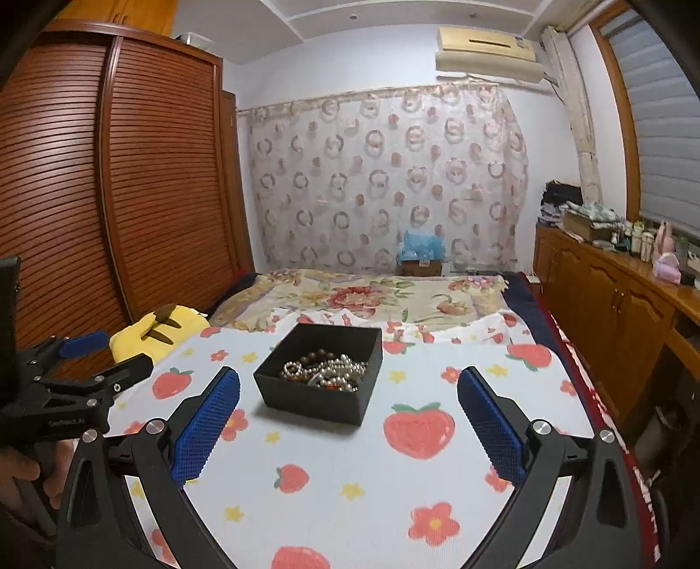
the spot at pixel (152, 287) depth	85.2 centimeters.
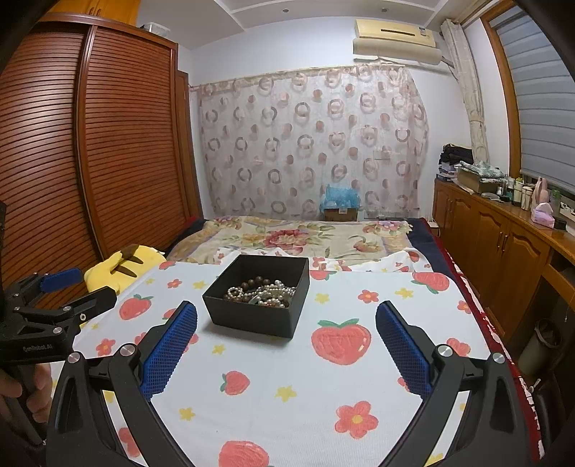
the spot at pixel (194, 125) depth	201.8 centimeters.
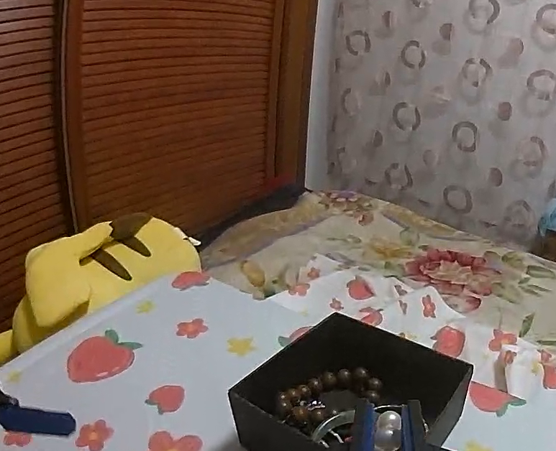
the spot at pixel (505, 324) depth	91.4 centimeters.
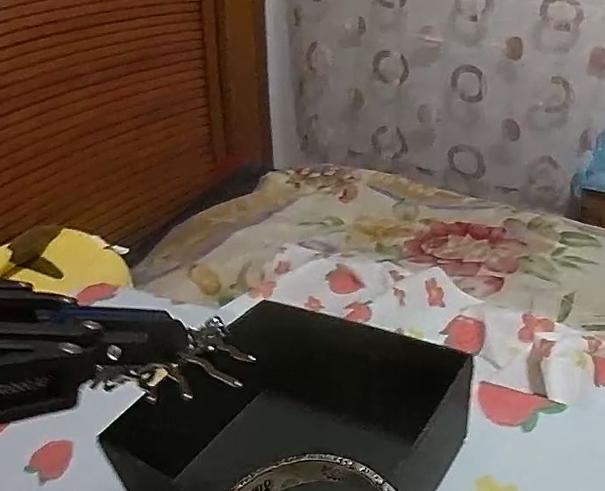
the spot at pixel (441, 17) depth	189.8 centimeters.
